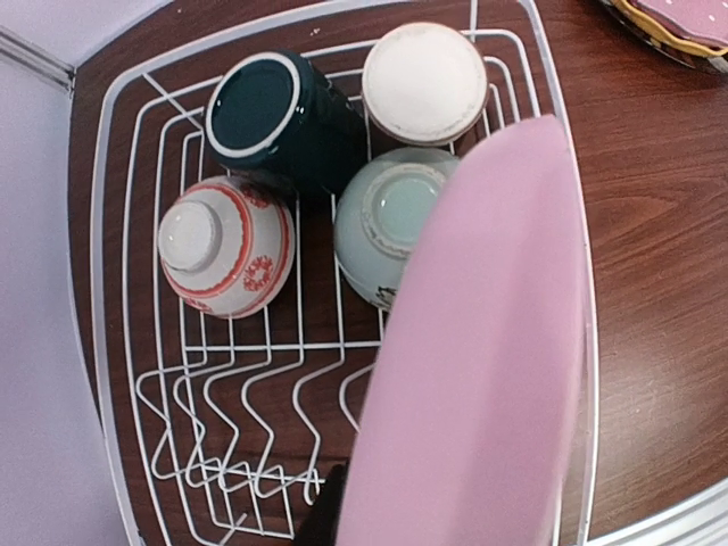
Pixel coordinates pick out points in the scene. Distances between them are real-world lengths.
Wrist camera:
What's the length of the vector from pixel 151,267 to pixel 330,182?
21.2 cm

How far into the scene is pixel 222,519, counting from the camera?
31.2 cm

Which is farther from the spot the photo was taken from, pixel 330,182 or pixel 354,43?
pixel 354,43

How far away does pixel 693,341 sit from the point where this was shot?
24.4 cm

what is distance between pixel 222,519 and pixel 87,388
21.7 cm

